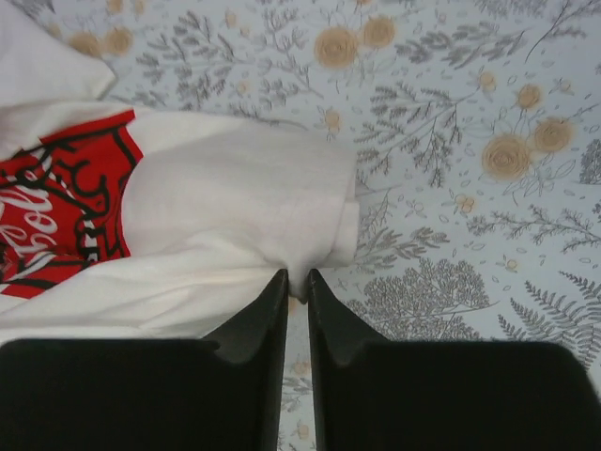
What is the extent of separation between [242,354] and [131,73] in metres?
0.389

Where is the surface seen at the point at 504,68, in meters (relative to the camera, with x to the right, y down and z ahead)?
(0.177, -0.140, 0.317)

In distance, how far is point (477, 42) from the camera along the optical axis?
32.0cm

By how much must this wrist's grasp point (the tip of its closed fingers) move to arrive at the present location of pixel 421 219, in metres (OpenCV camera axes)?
(0.109, -0.028, 0.182)

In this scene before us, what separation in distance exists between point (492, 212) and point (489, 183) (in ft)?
0.084

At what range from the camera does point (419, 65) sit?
12.91 inches

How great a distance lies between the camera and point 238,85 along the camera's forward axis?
0.355 m

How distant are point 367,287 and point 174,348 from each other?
1.041 ft

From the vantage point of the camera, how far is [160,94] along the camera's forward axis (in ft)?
1.205

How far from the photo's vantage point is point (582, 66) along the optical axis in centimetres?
30.7

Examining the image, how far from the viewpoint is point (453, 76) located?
1.062 ft

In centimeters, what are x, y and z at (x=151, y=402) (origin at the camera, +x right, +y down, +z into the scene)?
(-1.3, 1.5, 3.1)

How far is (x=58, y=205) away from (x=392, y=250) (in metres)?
0.344

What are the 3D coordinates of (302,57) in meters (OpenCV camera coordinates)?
(0.002, -0.161, 0.344)

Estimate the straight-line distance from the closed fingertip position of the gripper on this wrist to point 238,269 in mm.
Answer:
38

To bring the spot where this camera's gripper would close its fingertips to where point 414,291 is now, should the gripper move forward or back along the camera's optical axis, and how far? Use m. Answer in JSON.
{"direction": "forward", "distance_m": 0.185}

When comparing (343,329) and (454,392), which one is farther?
(343,329)

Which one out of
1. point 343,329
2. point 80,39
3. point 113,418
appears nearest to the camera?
point 113,418

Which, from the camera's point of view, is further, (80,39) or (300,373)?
(80,39)

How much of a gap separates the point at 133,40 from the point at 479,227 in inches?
15.00

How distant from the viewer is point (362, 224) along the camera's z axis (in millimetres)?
339

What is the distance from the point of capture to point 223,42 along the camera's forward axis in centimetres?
35.6

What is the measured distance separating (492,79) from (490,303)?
0.643 feet

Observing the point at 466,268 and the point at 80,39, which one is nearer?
the point at 466,268

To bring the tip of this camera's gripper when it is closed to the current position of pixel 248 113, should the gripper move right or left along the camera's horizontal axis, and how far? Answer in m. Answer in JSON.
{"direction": "left", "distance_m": 0.049}

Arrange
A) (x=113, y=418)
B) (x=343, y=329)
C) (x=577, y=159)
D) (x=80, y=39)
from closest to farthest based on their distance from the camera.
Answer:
(x=113, y=418), (x=343, y=329), (x=577, y=159), (x=80, y=39)

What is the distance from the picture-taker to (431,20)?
32.5 cm
